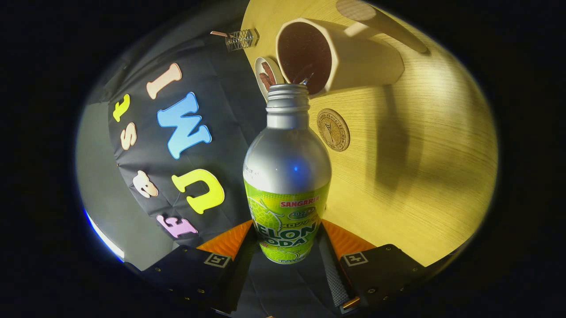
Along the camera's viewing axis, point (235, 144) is 67 centimetres out.
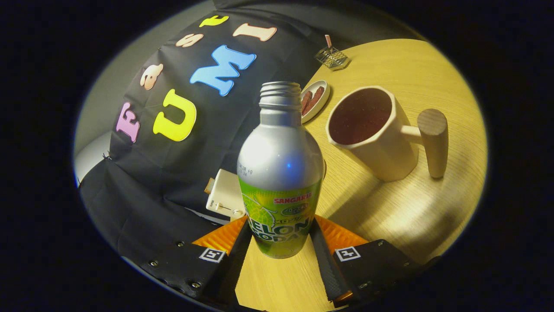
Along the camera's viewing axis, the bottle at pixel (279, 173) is 8 centimetres out.
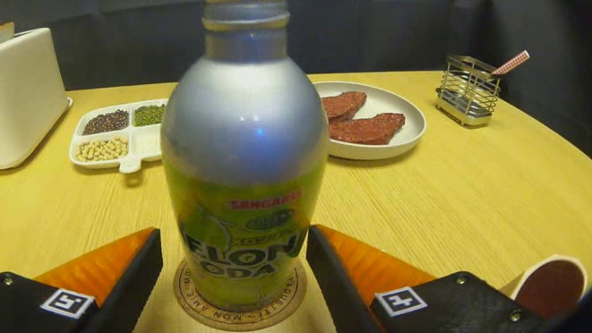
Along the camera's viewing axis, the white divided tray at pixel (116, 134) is 27 centimetres out.
